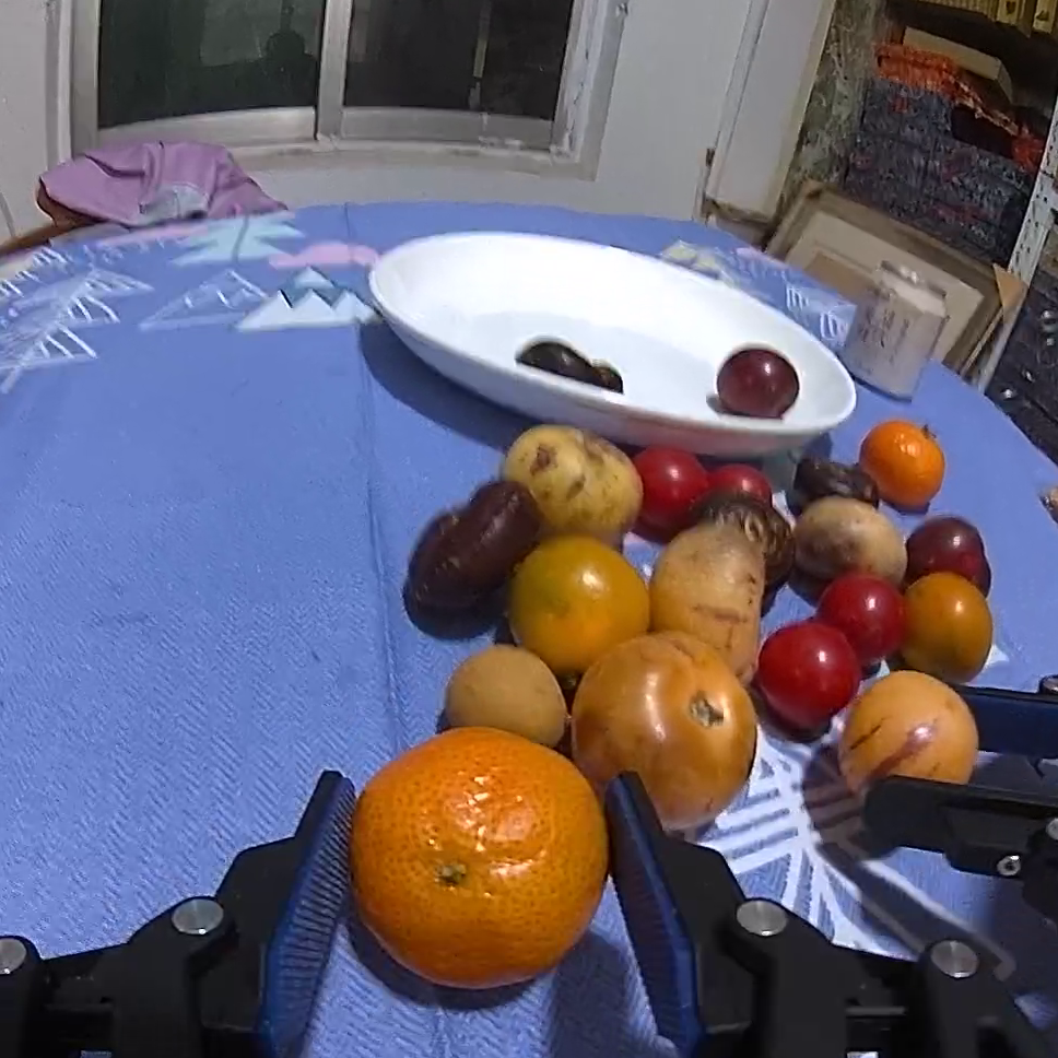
Q: how far is it the white oval plate @ (466, 301) to the big mandarin @ (478, 853)
(A) 0.536m (B) 0.870m (C) 0.331m (D) 0.204m
A: C
Q: Would a ruler show the big mandarin @ (478, 853) as wider than 0.1m?
(A) No (B) Yes
A: A
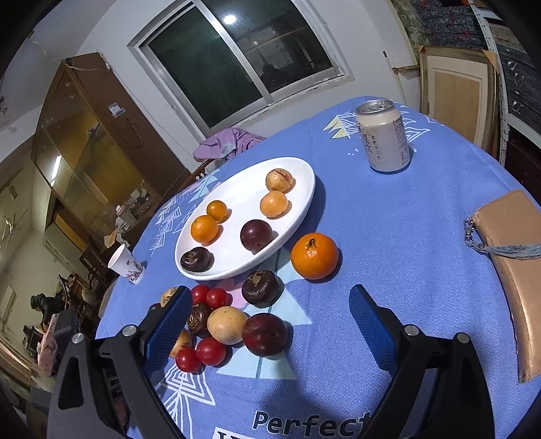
Q: how far is it the purple garment @ (230, 142) to the smooth orange @ (314, 255)
(A) 1.058m (B) 0.486m
A: A
Q: Would a ruler show the smooth orange @ (314, 255) as wider than 0.02m?
(A) Yes (B) No
A: A
